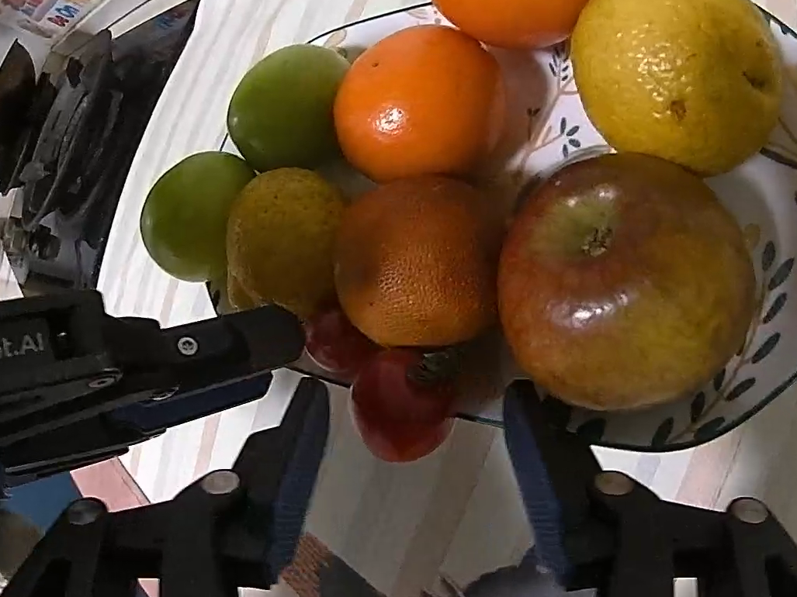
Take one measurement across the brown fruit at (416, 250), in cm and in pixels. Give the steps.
Real size ≈ 4.7 cm
Endpoints: (414, 346), (418, 177)
Apparent size = √((418 − 414)² + (346 − 177)²) = 169 px
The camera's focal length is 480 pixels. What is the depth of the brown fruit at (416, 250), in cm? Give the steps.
Depth = focal length × real size / apparent size = 480 × 4.7 / 169 = 13.3 cm
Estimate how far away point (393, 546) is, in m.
0.171
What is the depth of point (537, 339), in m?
0.102
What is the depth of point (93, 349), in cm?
7.6
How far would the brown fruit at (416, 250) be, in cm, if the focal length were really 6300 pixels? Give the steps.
Depth = focal length × real size / apparent size = 6300 × 4.7 / 169 = 175.2 cm
